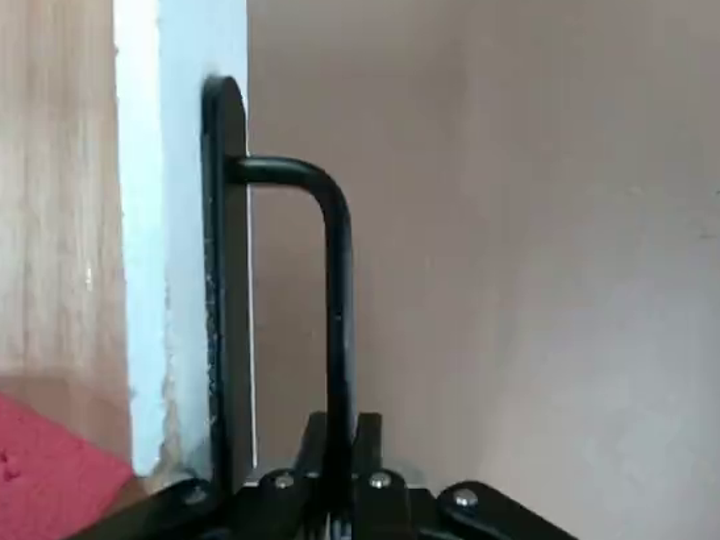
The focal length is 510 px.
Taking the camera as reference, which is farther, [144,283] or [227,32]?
[227,32]

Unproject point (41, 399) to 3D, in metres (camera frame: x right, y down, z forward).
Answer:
(-0.109, 0.044, 0.175)

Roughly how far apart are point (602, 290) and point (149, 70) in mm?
276

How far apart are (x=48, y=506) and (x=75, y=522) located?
1.0 cm

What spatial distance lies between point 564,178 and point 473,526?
0.798 ft

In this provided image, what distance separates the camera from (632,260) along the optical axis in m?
0.30

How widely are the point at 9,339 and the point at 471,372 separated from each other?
0.23 metres

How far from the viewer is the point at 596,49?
0.29 metres

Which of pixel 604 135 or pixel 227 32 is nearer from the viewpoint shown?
pixel 227 32

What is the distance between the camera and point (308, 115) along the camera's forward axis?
0.28 meters

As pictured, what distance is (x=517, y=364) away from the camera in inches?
11.79

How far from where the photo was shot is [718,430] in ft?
1.00

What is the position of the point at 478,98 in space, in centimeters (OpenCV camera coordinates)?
(6.7, -9.7, 28.6)

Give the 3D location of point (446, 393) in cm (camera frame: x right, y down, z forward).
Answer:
(5.1, 7.3, 29.9)

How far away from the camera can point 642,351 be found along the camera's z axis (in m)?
0.30

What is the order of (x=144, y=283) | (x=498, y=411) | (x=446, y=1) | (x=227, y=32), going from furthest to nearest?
1. (x=498, y=411)
2. (x=446, y=1)
3. (x=227, y=32)
4. (x=144, y=283)

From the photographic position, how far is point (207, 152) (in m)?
0.11

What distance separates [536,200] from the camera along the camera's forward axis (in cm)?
29.3

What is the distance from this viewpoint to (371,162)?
285 mm

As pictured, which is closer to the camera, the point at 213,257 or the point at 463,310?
the point at 213,257

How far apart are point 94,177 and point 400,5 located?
0.19m

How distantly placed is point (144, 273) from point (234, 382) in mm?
35

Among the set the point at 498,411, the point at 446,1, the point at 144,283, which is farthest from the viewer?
the point at 498,411
